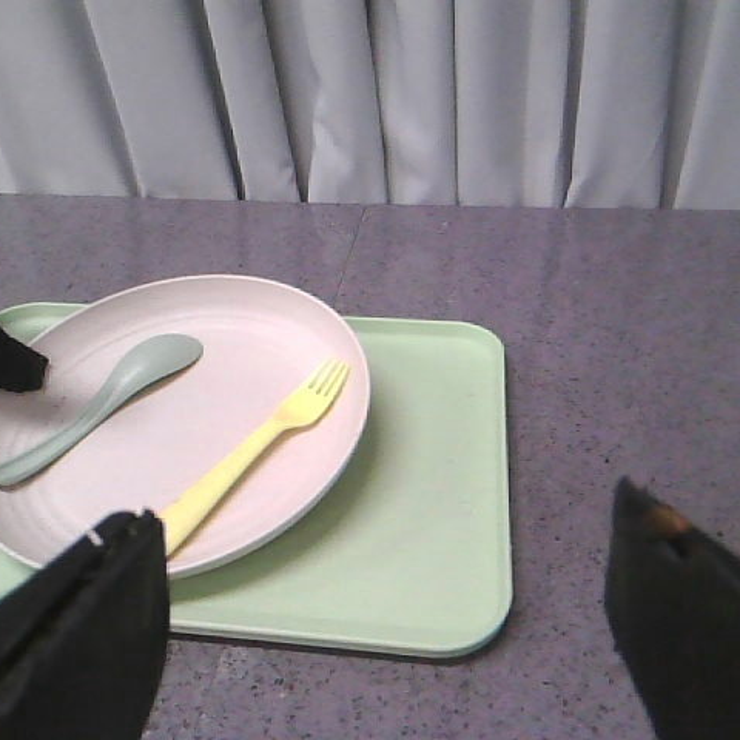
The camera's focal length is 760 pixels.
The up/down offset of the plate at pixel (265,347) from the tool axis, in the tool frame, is 4.1 inches down.
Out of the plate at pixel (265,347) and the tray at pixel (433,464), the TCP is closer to the tray.
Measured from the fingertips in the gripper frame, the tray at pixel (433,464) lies 1.3 inches right, 5.5 inches down and 11.0 inches forward.
